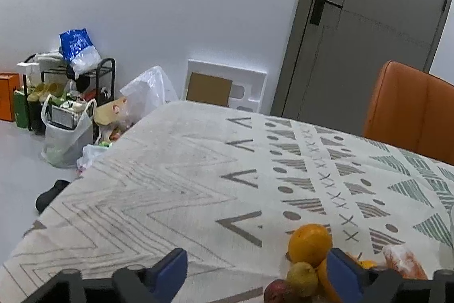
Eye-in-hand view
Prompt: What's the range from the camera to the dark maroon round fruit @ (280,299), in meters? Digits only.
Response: 0.201

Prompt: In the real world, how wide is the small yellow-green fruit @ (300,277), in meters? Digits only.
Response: 0.023

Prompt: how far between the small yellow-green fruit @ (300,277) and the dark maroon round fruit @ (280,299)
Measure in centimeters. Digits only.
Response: 2.5

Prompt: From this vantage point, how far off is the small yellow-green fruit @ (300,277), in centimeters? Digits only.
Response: 21.6

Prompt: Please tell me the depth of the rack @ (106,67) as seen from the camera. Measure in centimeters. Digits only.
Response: 153.6

